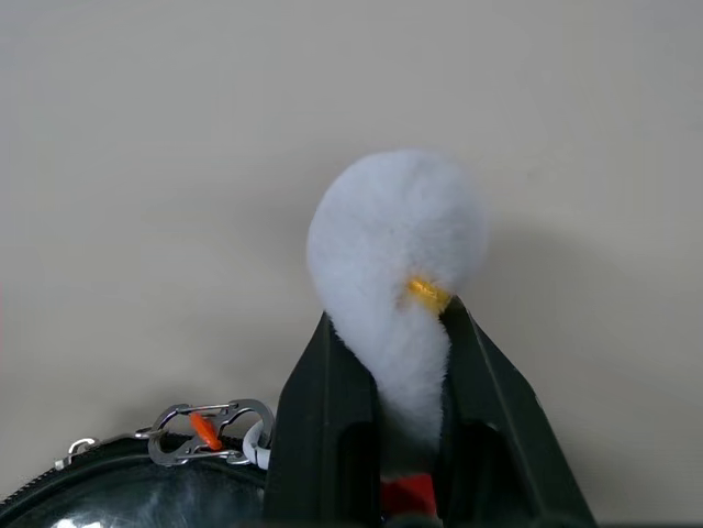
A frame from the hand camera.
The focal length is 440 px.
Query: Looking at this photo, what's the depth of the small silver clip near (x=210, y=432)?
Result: 120 mm from the camera.
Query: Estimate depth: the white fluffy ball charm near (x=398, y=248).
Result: About 67 mm.
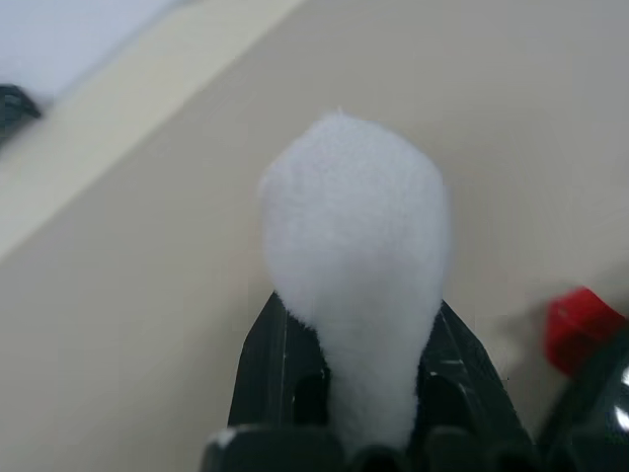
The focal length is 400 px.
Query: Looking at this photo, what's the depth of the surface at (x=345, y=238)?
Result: 65 mm from the camera.
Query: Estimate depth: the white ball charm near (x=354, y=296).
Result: About 64 mm.
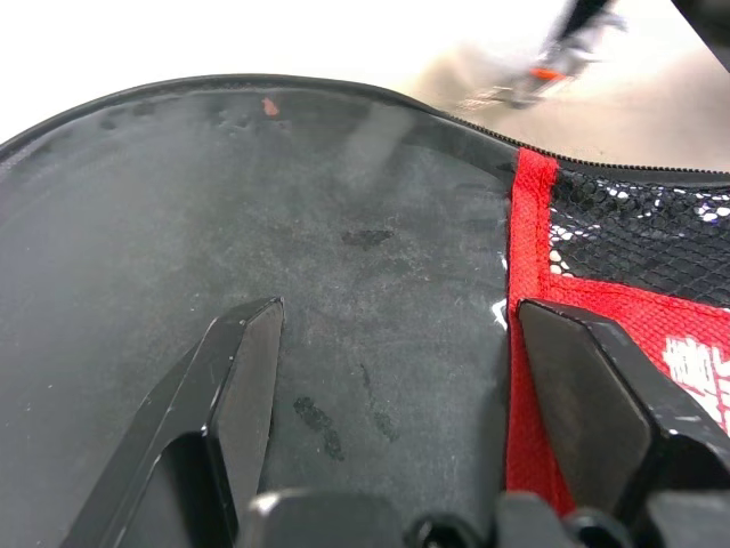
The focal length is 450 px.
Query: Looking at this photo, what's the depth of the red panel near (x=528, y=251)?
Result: 120 mm from the camera.
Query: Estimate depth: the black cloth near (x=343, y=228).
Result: About 129 mm.
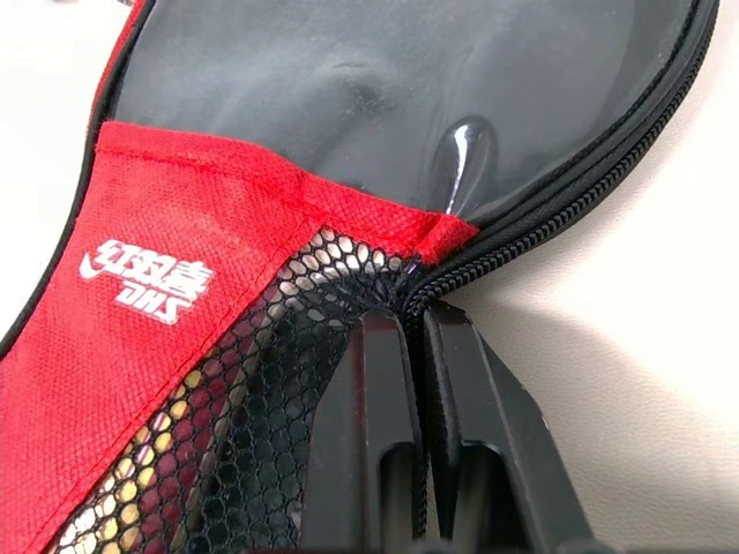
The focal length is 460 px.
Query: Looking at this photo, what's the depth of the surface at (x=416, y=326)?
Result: 87 mm from the camera.
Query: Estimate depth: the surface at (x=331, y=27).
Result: About 124 mm.
